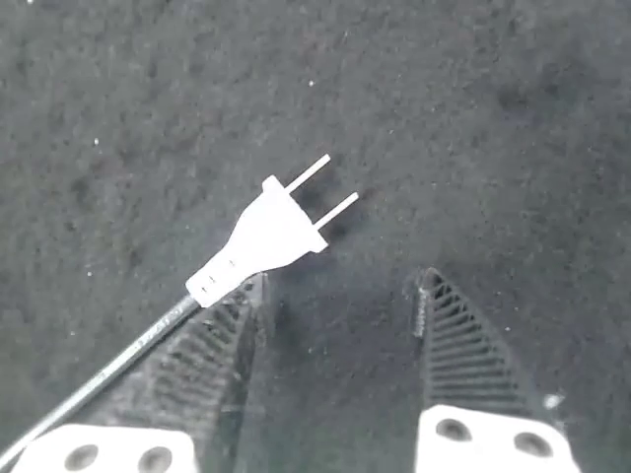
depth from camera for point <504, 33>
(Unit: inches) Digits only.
5.3

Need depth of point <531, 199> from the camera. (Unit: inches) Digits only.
5.3

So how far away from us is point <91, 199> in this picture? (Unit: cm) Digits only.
13.0

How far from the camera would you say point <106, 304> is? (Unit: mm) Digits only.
130

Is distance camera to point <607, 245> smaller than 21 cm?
Yes.

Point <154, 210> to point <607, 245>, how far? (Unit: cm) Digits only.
13.5

